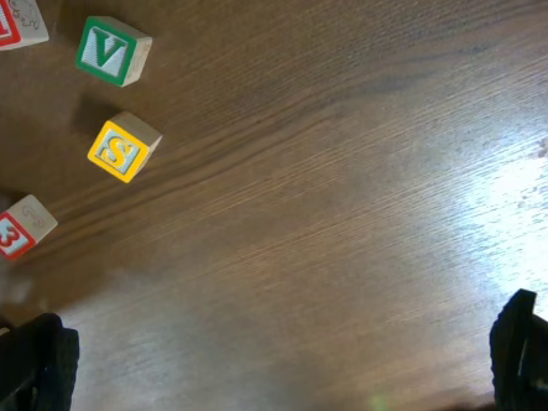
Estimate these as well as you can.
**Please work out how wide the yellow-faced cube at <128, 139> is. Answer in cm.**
approximately 3.2cm

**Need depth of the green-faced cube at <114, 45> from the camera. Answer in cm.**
approximately 22.6cm

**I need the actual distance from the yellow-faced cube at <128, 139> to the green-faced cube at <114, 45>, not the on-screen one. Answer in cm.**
approximately 5.5cm

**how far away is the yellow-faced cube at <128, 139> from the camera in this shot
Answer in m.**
approximately 0.248m

